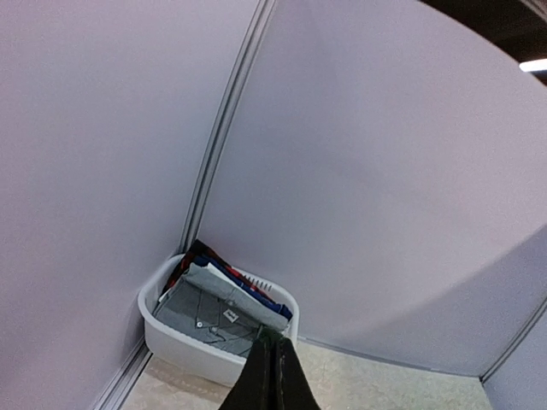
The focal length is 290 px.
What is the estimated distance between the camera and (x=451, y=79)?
0.54 meters

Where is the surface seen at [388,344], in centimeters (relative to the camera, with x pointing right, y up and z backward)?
(36.2, -44.6, -77.6)

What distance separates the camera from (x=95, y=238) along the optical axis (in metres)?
0.31

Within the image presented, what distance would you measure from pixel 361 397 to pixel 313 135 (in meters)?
0.68

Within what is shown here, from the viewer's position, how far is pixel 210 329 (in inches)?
24.29

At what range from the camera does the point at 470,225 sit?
0.64 m

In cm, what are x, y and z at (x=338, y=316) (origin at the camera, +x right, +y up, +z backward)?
(19.0, -32.6, -76.0)

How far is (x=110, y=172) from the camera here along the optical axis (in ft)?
0.99

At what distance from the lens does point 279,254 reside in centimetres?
72.3

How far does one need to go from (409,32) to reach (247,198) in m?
0.55

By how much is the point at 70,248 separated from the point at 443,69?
760 millimetres

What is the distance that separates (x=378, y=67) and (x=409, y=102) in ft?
0.35

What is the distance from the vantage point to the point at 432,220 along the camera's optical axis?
2.130 feet

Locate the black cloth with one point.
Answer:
[272,380]

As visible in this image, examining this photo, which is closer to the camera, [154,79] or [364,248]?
[154,79]

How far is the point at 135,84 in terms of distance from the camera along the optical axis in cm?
28.0

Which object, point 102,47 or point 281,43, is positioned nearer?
point 102,47
